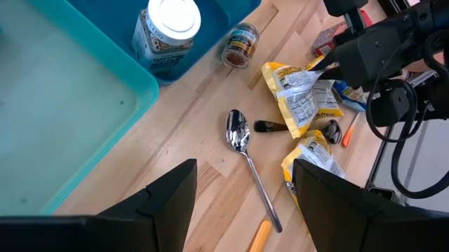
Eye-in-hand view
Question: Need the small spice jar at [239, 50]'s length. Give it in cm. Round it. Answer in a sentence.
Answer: I'd put the small spice jar at [239, 50] at 6 cm.

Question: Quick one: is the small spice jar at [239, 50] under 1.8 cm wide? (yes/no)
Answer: no

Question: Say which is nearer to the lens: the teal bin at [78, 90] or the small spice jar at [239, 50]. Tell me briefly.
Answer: the teal bin

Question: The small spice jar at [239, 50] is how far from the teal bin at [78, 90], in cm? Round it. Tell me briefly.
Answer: About 20 cm apart.

